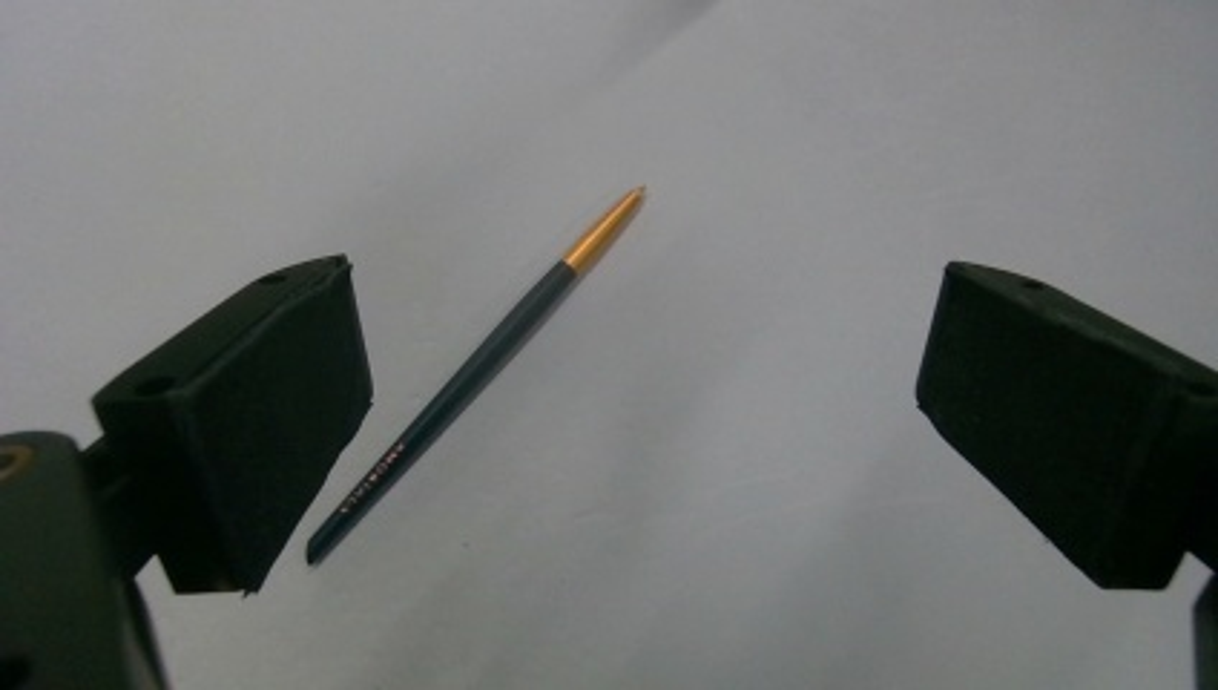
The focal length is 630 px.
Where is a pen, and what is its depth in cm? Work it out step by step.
Position in the image: (475, 378)
Edges: (307, 557), (641, 192)
Size in the image = sqrt((641 - 307)^2 + (557 - 192)^2) = 495 px
True size: about 14.7 cm
Distance = focal length * true size / size in the image = 630 * 14.7 / 495 = 18.7 cm
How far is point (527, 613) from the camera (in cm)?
16.3
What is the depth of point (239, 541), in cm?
6.8
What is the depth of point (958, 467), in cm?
18.1
